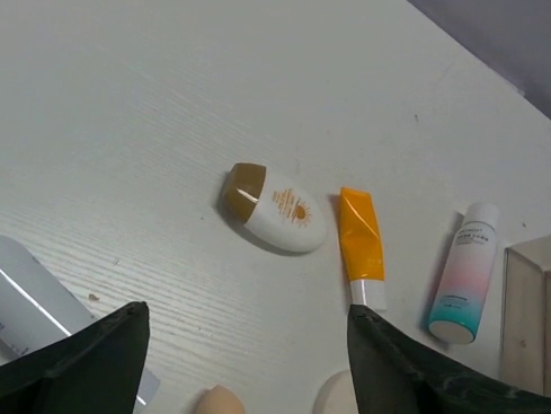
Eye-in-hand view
Comparing the pink-white-blue bottle with the orange tube, the object farther away from the gripper's fingertips is the pink-white-blue bottle.
Since the white cap at column 366, row 292 won't move, the pink-white-blue bottle must go to the left in the image to meet it.
